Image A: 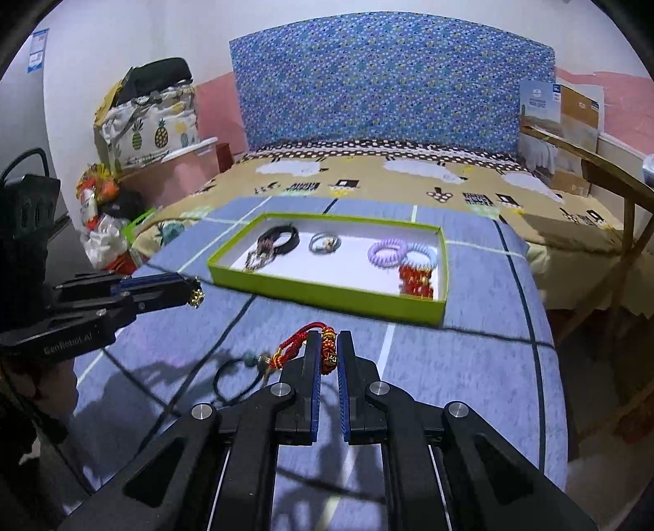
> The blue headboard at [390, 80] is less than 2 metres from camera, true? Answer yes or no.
yes
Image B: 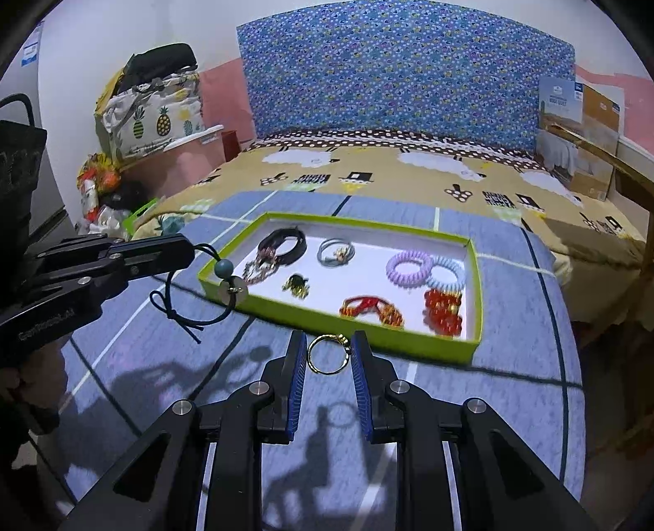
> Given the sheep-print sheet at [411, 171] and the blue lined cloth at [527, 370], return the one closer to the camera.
the blue lined cloth
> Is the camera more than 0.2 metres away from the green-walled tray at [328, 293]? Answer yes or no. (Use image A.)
yes
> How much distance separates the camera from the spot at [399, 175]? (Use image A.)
~0.859 metres
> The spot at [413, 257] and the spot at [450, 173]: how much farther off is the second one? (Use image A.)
~0.569 metres
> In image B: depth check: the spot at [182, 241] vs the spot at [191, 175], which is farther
the spot at [191, 175]
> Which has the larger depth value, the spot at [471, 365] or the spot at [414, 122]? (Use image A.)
the spot at [414, 122]
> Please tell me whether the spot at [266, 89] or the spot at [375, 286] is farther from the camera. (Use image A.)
the spot at [266, 89]
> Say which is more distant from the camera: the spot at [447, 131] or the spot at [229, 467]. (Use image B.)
the spot at [447, 131]
